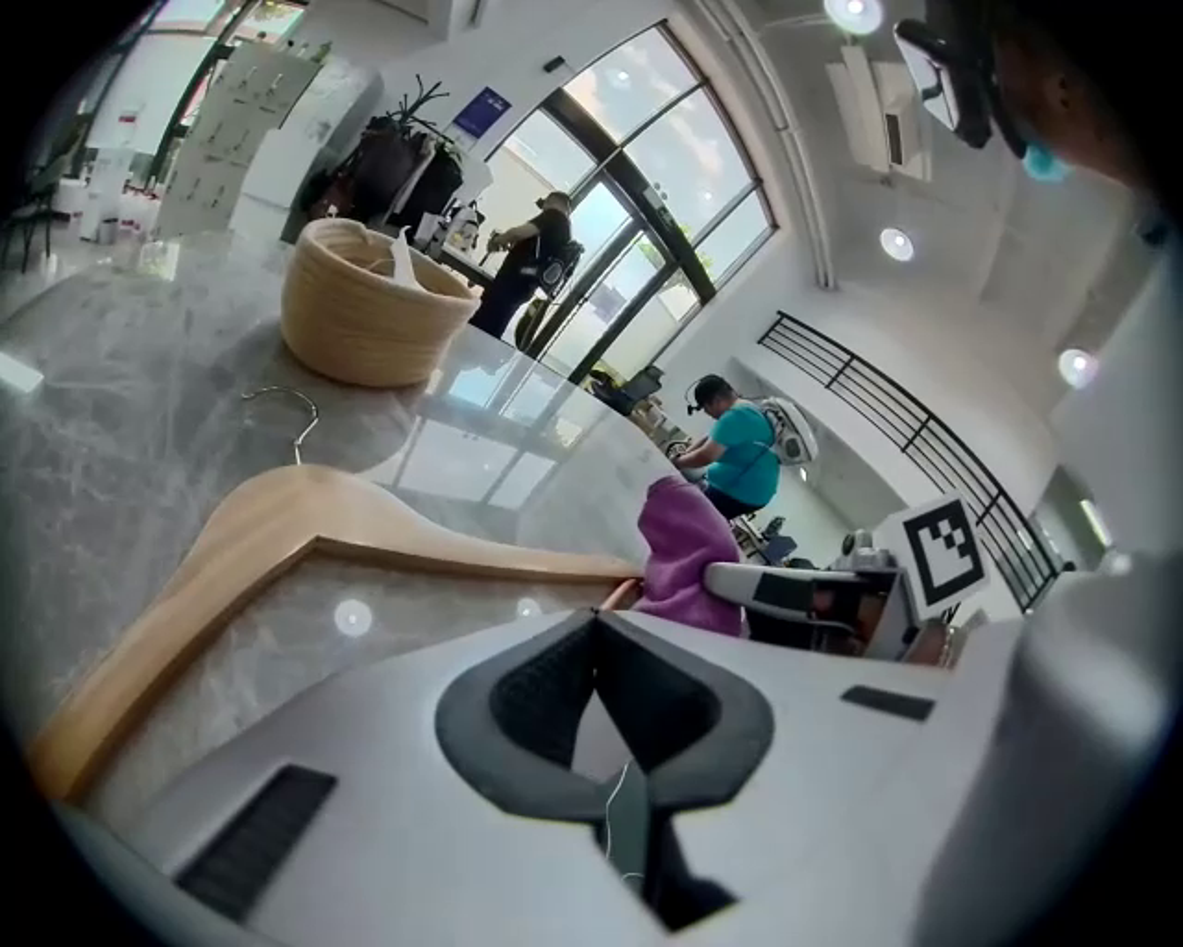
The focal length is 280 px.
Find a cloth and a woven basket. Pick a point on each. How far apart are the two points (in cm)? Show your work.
Cloth: pixel (686, 550), depth ≈ 21.4 cm
Woven basket: pixel (378, 304), depth ≈ 14.0 cm
Difference in the image plane ≈ 27.5 cm
Depth difference = 21.4 - 14.0 = 7.4 cm
Straight-line distance = √(difference in the image plane² + depth difference²) = √(27.5² + 7.4²) = 28.5 cm
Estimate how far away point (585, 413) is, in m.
0.626
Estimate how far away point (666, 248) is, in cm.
301.8
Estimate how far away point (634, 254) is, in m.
3.005
